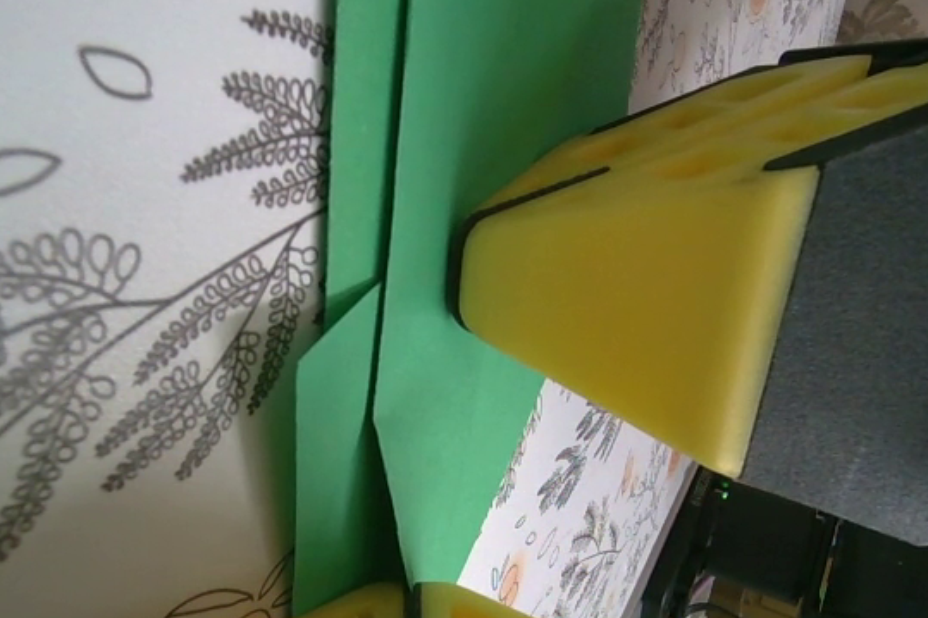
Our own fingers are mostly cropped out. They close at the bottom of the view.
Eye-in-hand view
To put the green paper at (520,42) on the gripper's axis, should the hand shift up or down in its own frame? Up.
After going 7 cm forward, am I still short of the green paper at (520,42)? Nope.
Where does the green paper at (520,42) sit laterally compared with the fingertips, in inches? 0.6 in to the right.
